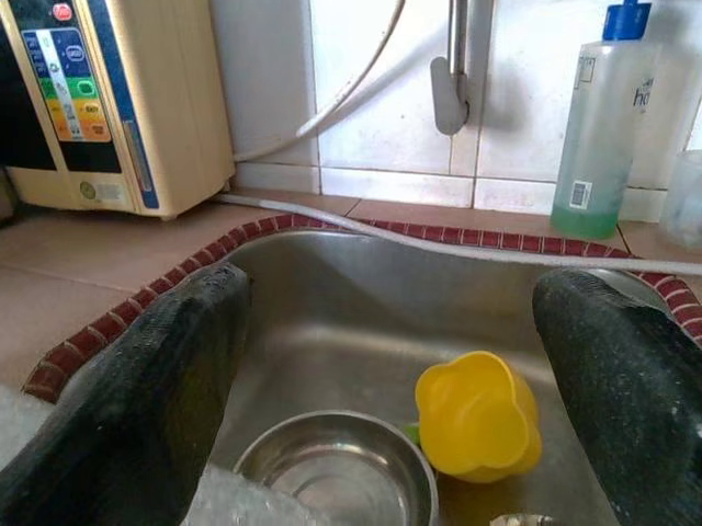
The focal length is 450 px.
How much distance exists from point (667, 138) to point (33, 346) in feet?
1.886

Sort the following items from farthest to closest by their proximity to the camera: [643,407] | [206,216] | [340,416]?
[206,216] → [340,416] → [643,407]

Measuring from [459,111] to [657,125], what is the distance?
0.651 feet

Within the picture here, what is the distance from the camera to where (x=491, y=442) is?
14.02 inches

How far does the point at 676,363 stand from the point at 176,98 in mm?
470

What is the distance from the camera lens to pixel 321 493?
1.214ft

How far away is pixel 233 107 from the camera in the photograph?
560 mm

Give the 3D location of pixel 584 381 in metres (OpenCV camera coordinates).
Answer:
(0.042, 0.023, 0.078)

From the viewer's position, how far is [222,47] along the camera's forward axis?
534 mm

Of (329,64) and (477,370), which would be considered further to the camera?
(329,64)

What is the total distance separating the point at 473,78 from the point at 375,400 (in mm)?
347

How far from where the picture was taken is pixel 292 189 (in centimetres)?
58.0

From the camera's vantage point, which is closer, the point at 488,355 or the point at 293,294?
the point at 488,355

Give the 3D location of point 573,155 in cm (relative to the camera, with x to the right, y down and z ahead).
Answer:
(21.2, -9.5, 41.2)

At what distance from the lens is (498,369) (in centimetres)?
37.5

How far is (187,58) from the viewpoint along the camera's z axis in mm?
449

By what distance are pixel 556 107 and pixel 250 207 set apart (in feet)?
1.161

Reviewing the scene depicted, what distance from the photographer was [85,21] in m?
0.383

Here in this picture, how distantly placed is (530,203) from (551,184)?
2.9cm

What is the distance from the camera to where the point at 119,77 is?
1.304 ft

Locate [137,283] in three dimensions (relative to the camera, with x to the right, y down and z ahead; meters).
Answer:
(-0.183, 0.024, 0.385)

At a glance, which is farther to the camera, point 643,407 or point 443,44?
point 443,44

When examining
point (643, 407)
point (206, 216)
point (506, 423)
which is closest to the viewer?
point (643, 407)
